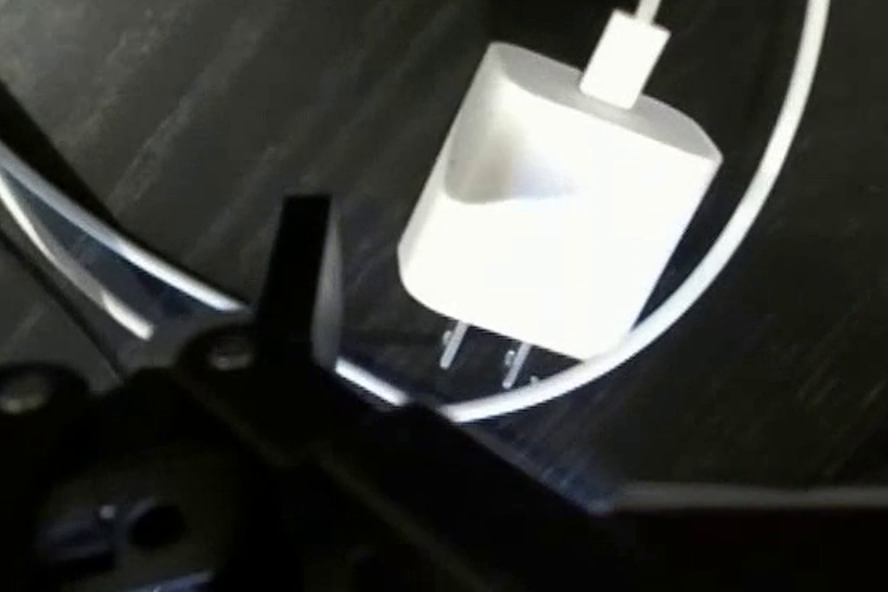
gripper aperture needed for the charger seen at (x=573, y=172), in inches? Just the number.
1.7
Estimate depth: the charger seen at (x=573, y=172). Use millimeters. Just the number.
189
